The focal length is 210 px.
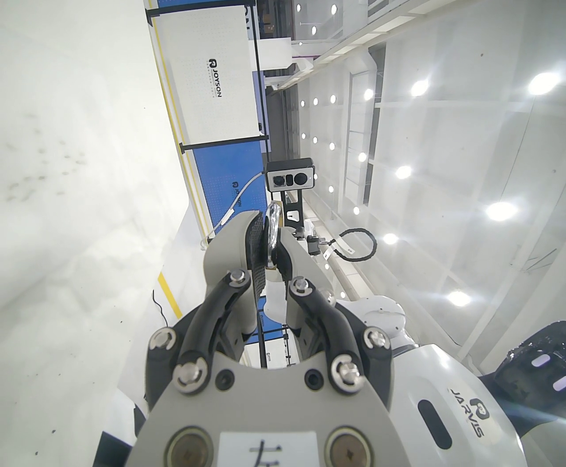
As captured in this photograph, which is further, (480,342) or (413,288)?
(413,288)

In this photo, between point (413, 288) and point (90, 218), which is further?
point (413, 288)

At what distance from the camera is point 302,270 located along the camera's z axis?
0.343 feet

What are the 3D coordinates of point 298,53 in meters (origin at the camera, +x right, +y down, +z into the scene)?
(0.588, -4.513, 5.092)

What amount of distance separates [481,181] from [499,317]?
87.49 inches

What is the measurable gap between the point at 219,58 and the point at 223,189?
5.247ft

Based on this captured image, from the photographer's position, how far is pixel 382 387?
62mm

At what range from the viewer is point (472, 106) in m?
2.984

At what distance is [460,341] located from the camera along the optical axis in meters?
3.927

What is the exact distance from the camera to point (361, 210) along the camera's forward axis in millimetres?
6010

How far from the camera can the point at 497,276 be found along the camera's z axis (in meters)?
3.151

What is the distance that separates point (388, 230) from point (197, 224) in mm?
4454

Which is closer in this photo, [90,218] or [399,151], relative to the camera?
[90,218]

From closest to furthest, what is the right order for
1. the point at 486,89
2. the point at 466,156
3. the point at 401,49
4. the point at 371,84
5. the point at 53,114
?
1. the point at 53,114
2. the point at 486,89
3. the point at 466,156
4. the point at 401,49
5. the point at 371,84

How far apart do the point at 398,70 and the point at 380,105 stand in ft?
2.376

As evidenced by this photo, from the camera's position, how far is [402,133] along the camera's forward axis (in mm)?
4255

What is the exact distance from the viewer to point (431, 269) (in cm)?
428.0

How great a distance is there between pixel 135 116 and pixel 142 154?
0.217ft

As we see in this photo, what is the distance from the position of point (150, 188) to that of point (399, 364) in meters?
0.591

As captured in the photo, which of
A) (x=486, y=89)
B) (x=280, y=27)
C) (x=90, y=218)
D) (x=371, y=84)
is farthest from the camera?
(x=280, y=27)

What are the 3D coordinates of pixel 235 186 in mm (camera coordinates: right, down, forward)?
(-587, -700, 3164)

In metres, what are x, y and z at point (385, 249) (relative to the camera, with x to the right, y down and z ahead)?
(2.854, 0.404, 5.417)

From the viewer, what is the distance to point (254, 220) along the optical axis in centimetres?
12.1
